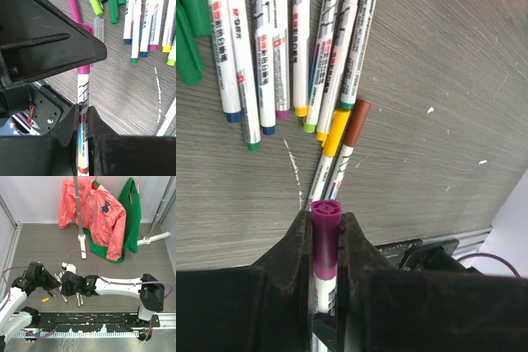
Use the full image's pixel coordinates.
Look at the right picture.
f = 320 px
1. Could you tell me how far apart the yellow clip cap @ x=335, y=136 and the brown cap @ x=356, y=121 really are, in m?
0.024 m
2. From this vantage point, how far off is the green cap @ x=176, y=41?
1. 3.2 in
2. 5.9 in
2
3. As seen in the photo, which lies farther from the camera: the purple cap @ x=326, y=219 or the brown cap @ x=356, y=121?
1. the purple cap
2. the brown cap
2
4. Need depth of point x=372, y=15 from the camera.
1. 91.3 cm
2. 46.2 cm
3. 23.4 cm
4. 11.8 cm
3
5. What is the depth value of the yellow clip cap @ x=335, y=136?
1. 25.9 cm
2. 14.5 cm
1
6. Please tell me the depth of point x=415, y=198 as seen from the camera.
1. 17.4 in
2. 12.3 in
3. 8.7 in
1
